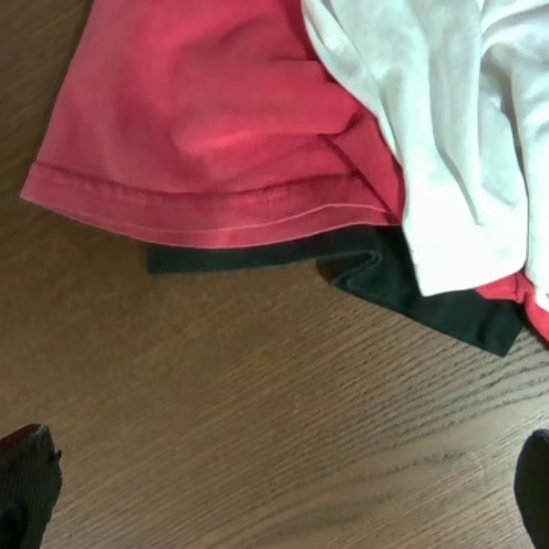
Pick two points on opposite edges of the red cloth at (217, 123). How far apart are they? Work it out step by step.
True size ≈ 13.0 cm
Endpoints: (51, 123), (375, 123)
Apparent size = 375 - 51 = 324 px
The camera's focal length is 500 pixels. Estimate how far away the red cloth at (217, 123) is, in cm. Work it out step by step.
Distance = focal length * true size / apparent size = 500 * 13.0 / 324 = 20.1 cm
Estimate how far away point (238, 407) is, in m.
0.209
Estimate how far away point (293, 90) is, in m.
0.184
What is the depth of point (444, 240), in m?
0.185
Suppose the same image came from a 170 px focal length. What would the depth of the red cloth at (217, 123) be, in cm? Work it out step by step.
Distance = focal length * true size / apparent size = 170 * 13.0 / 324 = 6.8 cm
